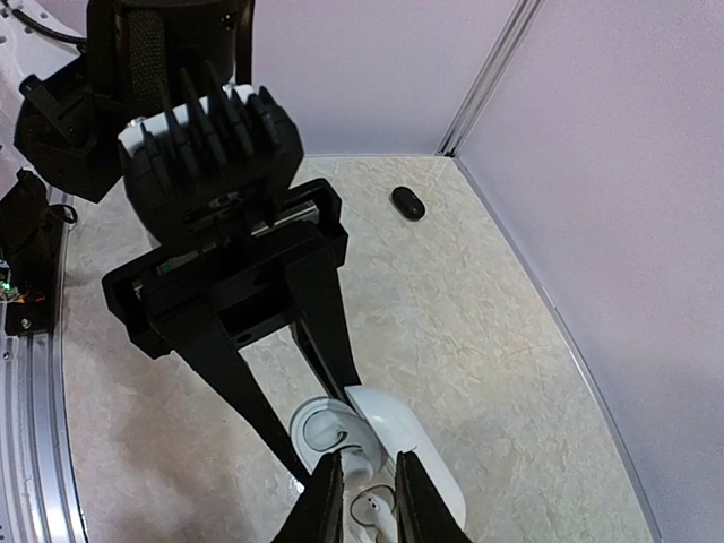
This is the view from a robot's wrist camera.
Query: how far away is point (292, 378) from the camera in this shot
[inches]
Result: 16.4 in
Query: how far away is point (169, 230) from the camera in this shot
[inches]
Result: 3.0 in
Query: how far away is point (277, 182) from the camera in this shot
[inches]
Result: 3.3 in
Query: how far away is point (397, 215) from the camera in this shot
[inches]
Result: 24.5 in
